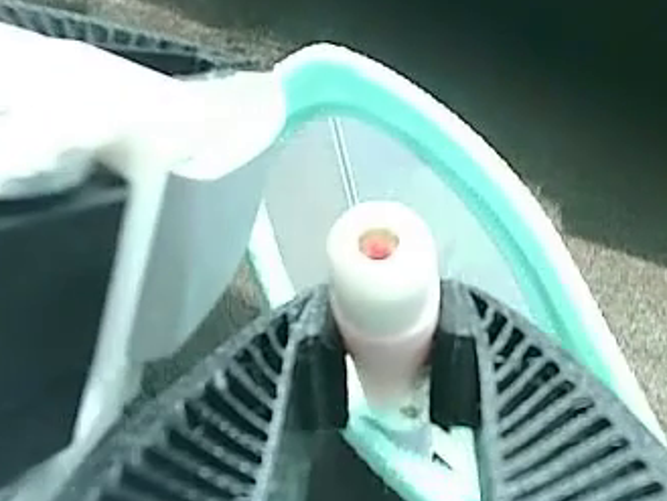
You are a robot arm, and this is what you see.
<question>Figure out whether the spot at 252,412 or the spot at 402,396 is nearer the camera.</question>
<answer>The spot at 252,412</answer>
<question>Please determine how far apart the white marker @ 380,278 and the spot at 540,19 are. A rough figure will do. Spell it out.</question>
<answer>Three hundred thirty-one millimetres</answer>
<question>Tell me how far into the scene the white marker @ 380,278 sits, measured from the camera. A rough figure will do. Spell it out.</question>
<answer>One hundred twenty-one millimetres</answer>
<question>Depth of the spot at 544,142 from the viewer? A rough figure will do. Spell it out.</question>
<answer>Three hundred eighty-nine millimetres</answer>
<question>Which would the camera see as farther away: the spot at 361,252 or the spot at 540,19?</question>
<answer>The spot at 540,19</answer>
<question>For this image, determine the depth of the spot at 195,13. A rough figure will do. Spell it out.</question>
<answer>Four hundred forty-five millimetres</answer>
